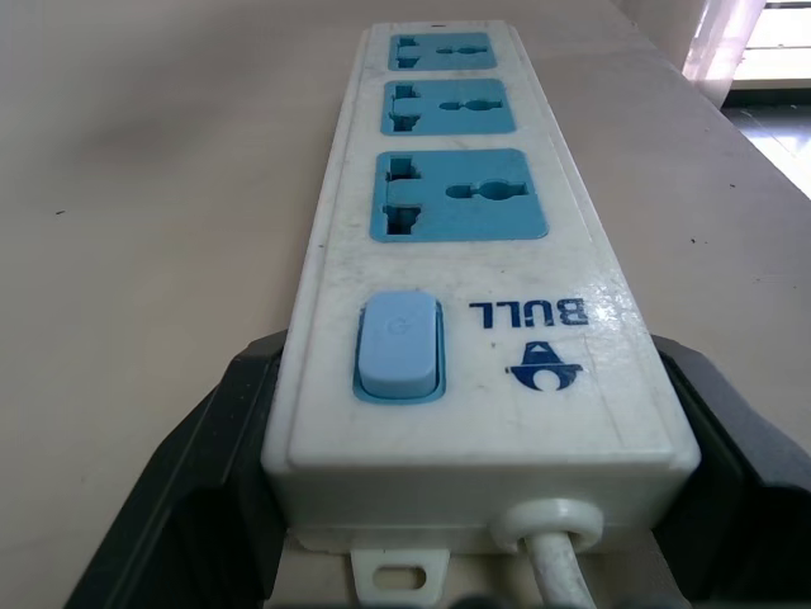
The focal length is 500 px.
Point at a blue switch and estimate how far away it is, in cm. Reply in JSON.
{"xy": [398, 368], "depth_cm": 6.7}
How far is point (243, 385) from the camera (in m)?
0.072
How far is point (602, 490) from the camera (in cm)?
6.5
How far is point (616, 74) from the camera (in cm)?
23.0
